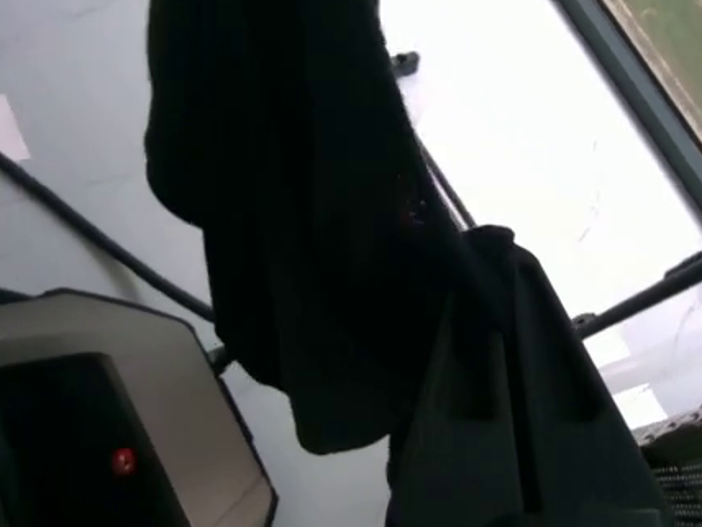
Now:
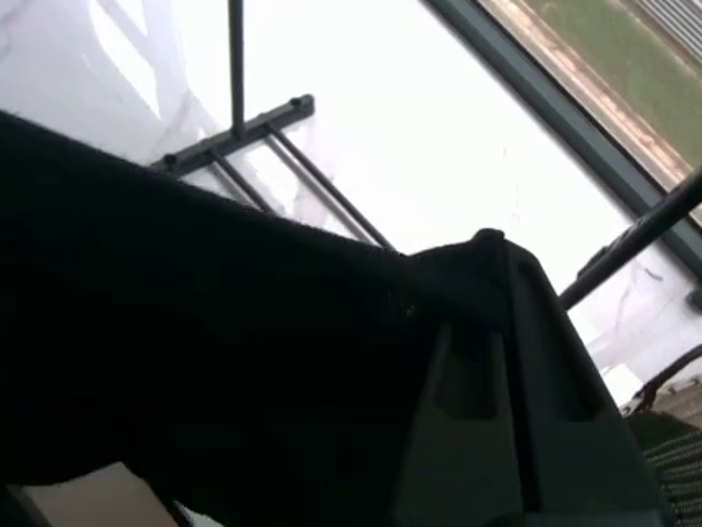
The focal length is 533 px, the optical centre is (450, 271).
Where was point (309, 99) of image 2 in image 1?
[414, 57]
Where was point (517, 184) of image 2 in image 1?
[601, 181]
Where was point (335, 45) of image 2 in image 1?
[446, 11]
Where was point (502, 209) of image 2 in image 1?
[582, 203]
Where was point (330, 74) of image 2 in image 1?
[437, 39]
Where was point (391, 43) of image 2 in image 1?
[500, 19]
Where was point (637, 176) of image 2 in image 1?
out of view
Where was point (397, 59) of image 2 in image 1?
[504, 36]
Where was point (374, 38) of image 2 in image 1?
[485, 11]
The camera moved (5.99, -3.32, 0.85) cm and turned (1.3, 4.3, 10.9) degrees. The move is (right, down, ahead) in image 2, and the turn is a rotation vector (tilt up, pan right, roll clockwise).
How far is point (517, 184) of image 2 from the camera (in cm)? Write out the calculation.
In image 1: (601, 181)
Lens distortion: small
Without the rotation = (601, 181) rotated by (-1.3, -4.3, -10.9) degrees = (540, 172)
Disparity in x = 540 - 517 = 23 px
Pixels from centre = 540 - 450 = 90 px
Depth = (focal length * move right - pixels from centre * move ahead) / disparity = (533 * 5.99 - 90 * 0.85) / 23 = (3192.67 - 76.5) / 23 = 3116.17 / 23 = 135.5 cm
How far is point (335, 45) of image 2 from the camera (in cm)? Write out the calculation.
In image 1: (446, 11)
Lens distortion: small
Without the rotation = (446, 11) rotated by (-1.3, -4.3, -10.9) degrees = (359, 33)
Disparity in x = 359 - 335 = 24 px
Pixels from centre = 359 - 450 = -91 px
Depth = (focal length * move right - pixels from centre * move ahead) / disparity = (533 * 5.99 - (-91) * 0.85) / 24 = (3192.67 - (-77.35)) / 24 = 3270.02 / 24 = 136.3 cm
